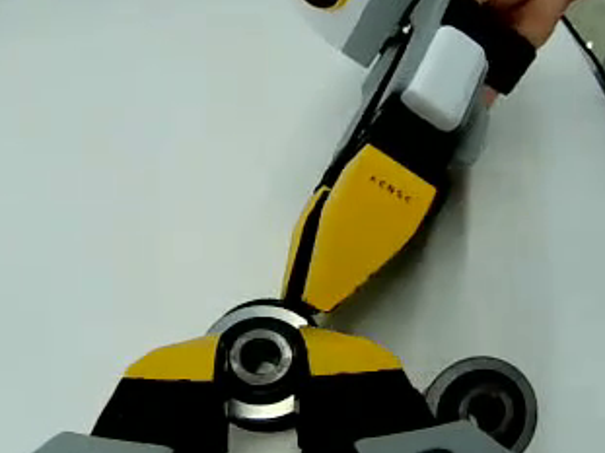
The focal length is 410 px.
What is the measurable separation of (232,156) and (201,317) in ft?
0.312

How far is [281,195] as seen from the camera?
0.643 ft

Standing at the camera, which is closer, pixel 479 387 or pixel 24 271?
pixel 479 387

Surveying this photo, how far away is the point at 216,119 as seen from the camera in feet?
0.774

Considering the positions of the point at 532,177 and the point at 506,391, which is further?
the point at 532,177

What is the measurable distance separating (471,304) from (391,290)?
0.112 feet

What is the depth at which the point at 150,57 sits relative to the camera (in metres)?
0.291

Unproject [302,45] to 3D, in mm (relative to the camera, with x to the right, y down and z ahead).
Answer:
(2, -140, 299)

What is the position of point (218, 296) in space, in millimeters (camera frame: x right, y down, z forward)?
(-33, 29, 161)

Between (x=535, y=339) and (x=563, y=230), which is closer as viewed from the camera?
(x=535, y=339)

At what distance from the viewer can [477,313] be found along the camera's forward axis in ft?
0.507

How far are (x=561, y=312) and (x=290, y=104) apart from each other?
0.628 ft

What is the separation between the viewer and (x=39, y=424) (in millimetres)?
118

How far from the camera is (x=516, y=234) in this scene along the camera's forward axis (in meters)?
0.179

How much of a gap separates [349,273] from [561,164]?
16.7 centimetres

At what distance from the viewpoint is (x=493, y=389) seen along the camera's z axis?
115mm

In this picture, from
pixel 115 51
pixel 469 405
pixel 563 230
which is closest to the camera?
pixel 469 405

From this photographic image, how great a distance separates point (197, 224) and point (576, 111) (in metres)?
0.269

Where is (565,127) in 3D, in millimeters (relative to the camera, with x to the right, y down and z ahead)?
(180, -57, 233)

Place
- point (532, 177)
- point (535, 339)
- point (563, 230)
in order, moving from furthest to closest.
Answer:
point (532, 177), point (563, 230), point (535, 339)

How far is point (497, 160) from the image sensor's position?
0.212 m

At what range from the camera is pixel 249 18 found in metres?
0.337

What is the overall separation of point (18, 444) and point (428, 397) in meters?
0.143
